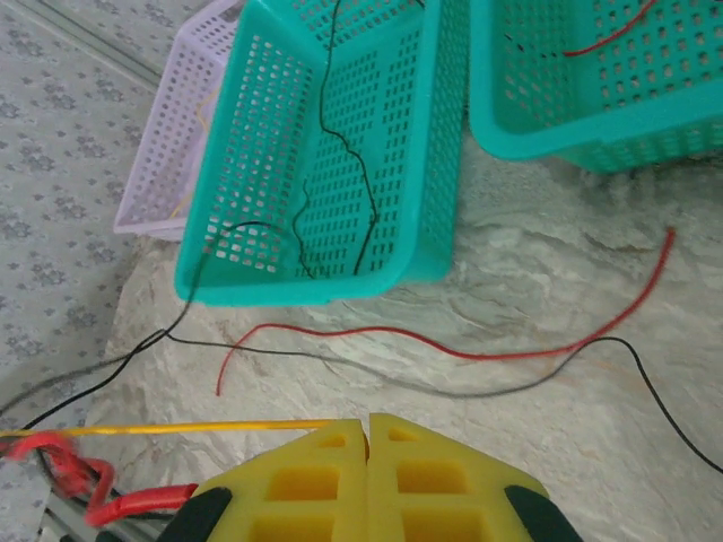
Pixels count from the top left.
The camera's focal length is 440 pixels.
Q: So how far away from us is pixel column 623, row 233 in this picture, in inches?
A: Around 10.7 in.
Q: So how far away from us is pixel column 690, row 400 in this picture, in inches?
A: Around 9.0 in.
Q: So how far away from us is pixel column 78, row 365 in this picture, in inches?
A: Around 28.7 in.
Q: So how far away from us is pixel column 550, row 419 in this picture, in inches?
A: Around 10.5 in.
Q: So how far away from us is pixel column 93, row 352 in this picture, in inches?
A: Around 29.4 in.
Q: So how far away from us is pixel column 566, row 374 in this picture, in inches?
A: Around 10.6 in.
